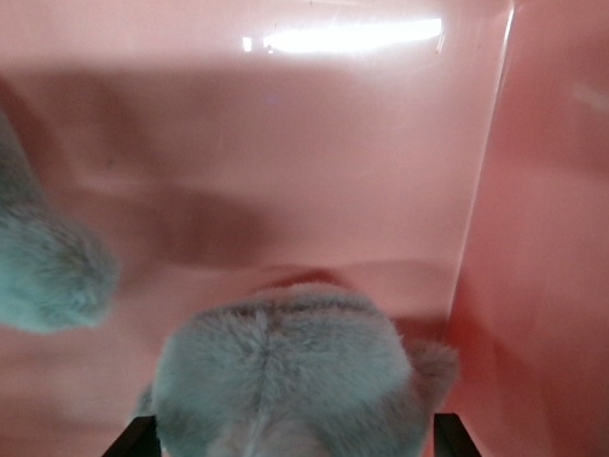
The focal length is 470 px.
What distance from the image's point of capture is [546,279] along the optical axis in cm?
12.4

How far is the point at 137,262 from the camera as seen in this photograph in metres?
0.173

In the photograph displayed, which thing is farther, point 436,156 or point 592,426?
point 436,156

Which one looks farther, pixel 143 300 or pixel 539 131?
pixel 143 300

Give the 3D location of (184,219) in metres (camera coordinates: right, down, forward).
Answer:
(-0.042, -0.003, 0.168)

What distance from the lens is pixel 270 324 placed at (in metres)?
0.136

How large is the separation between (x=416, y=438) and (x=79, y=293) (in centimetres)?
10.1

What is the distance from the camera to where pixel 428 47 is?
149 millimetres

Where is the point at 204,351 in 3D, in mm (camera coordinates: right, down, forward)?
(-29, 35, 134)

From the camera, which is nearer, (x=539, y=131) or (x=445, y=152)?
(x=539, y=131)

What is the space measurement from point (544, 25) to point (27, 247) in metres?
0.150

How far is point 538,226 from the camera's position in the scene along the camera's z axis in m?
0.129

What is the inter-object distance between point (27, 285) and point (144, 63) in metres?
0.076

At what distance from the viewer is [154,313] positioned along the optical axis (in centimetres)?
18.0

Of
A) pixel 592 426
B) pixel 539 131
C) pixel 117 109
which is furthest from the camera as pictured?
pixel 117 109

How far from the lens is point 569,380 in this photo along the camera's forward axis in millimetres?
112

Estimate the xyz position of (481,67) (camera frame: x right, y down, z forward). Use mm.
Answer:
(58, -52, 151)

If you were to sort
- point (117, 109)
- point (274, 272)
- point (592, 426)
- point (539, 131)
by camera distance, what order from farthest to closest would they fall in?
point (274, 272), point (117, 109), point (539, 131), point (592, 426)

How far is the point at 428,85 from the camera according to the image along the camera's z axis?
15.3cm

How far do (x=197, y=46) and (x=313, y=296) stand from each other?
0.281 ft

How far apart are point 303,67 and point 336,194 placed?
4.3 cm

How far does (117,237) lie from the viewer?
0.169m

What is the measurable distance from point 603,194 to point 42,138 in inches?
6.49
